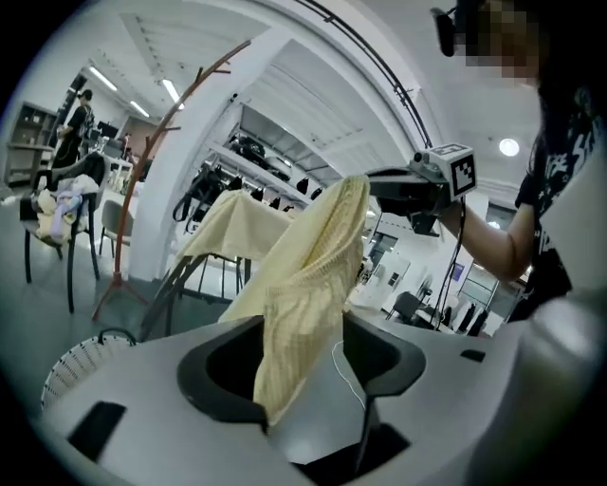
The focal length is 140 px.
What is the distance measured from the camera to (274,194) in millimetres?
1805

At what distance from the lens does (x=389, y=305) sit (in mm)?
3696

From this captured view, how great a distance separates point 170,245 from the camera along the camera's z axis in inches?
35.11

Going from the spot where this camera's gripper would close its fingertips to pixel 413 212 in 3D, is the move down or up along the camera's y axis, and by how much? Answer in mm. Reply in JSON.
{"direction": "up", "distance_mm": 108}

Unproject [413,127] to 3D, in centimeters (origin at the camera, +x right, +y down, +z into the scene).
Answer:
(145.2, -153.2, 129.3)

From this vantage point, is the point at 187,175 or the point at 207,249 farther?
the point at 187,175

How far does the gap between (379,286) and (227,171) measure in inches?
186.26

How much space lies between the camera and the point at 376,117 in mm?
1190

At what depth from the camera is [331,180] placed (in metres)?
1.67

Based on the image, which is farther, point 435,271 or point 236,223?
point 435,271

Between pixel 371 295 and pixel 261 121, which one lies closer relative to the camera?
pixel 261 121

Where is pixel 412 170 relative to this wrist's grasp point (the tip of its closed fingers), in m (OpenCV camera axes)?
(0.177, -0.179, 0.084)

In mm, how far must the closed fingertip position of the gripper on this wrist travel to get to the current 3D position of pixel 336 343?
1576

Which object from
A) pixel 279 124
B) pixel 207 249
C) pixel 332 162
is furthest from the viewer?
pixel 332 162

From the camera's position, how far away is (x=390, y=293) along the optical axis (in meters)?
3.79

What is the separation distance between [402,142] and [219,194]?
2.17 m

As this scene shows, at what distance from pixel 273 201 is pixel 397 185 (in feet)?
5.58

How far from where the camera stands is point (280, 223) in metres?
0.41

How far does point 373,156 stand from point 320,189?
1327mm

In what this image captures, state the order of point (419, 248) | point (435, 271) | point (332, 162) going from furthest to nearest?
point (419, 248) > point (435, 271) > point (332, 162)

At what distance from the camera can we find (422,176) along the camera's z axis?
17.1cm

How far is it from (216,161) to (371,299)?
488.7cm

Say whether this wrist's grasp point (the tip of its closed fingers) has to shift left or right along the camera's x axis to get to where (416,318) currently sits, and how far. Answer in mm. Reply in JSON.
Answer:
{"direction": "right", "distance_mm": 1190}

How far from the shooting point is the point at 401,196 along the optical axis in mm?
182

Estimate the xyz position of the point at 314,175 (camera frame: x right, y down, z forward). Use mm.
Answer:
(142, -901, 1769)

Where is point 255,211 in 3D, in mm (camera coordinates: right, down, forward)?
(-127, -87, 364)

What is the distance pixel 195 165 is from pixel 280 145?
0.92 metres
